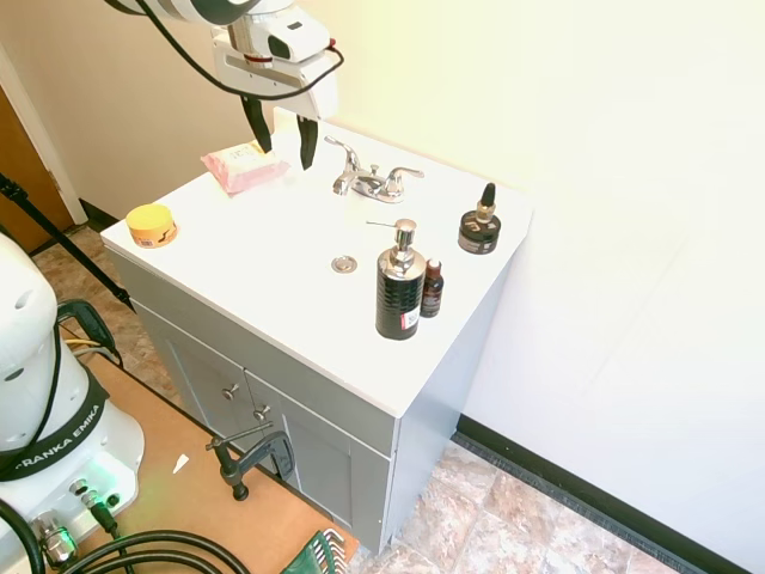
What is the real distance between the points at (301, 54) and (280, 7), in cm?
6.0
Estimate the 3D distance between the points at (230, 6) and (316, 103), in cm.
15.2
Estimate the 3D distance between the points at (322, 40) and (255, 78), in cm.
12.3
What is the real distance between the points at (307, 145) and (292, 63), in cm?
12.7
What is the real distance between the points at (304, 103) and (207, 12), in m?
0.165
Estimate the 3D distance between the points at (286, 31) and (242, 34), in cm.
5.9
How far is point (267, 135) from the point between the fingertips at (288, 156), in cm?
4.6
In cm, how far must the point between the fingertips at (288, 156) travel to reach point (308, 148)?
6.2
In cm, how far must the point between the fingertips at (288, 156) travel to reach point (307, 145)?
6.8
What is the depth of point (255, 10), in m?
0.550
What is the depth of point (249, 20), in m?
0.555
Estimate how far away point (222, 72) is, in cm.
67.6
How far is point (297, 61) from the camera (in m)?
0.569
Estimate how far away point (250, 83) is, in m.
0.655
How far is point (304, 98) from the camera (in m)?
0.612
